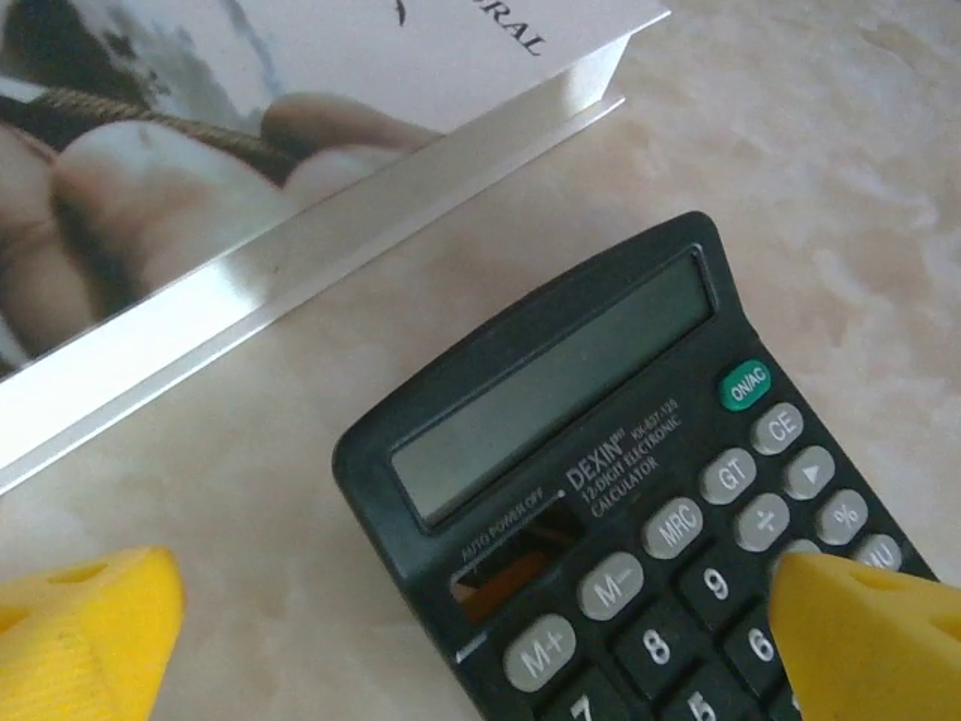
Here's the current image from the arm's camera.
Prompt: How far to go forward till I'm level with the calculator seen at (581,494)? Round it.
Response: About 0.04 m

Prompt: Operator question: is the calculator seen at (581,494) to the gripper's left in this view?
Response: No

